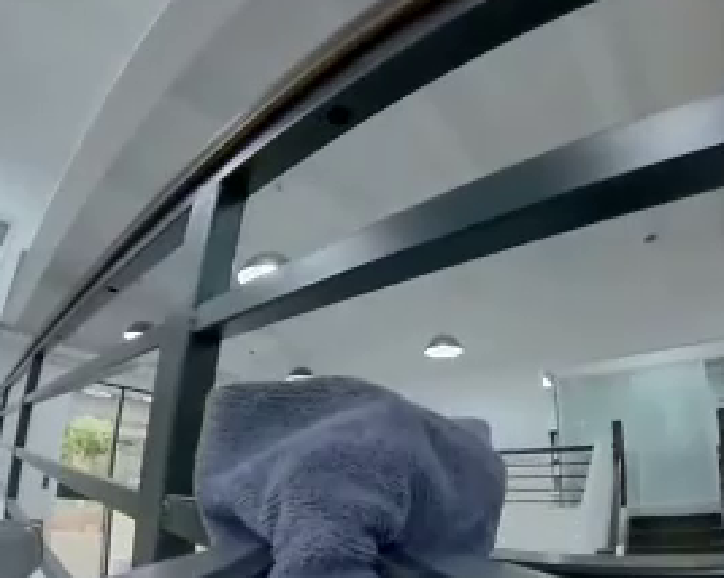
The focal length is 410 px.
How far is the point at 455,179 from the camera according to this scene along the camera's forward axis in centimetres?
458.3

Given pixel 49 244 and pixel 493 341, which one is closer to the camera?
pixel 49 244

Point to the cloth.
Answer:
(339, 471)

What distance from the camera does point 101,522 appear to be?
17.214 feet

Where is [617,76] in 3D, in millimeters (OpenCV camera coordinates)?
(2221, -1878, 3159)

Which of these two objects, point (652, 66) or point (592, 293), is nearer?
point (652, 66)

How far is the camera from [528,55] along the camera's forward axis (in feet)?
10.194

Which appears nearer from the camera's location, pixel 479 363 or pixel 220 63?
pixel 220 63

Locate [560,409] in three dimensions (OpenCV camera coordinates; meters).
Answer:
(3.762, 2.166, 7.115)

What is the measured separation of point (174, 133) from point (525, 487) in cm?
672.8

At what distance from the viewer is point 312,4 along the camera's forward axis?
2813 mm

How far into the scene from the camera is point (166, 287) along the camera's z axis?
6.089 meters

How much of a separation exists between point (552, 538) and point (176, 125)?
6.979 m

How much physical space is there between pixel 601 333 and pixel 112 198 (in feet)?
23.237

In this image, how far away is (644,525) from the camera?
4.189 metres

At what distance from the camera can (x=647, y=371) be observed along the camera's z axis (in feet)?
21.438

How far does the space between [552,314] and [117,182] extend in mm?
6473

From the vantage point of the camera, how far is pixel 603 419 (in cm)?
658.9
